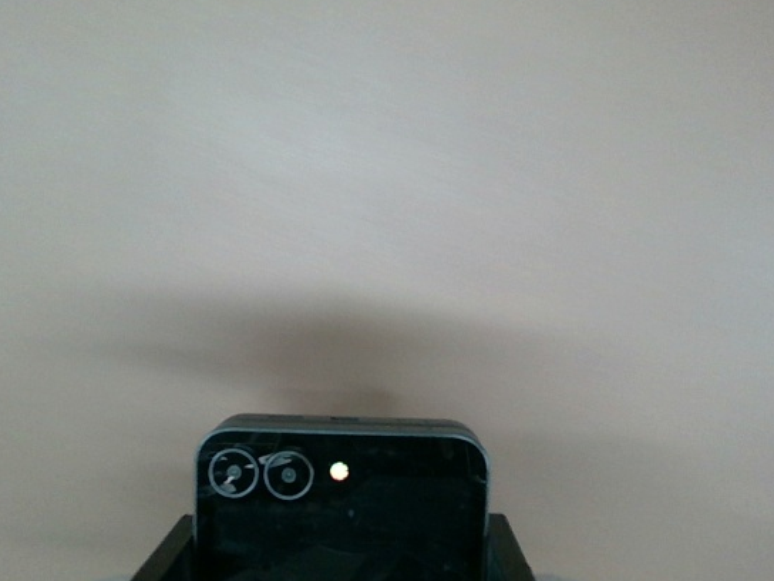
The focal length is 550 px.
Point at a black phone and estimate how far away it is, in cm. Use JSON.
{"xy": [339, 533], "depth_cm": 13.4}
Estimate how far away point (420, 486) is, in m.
0.13
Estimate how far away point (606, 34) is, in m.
0.22
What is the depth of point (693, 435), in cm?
24.6
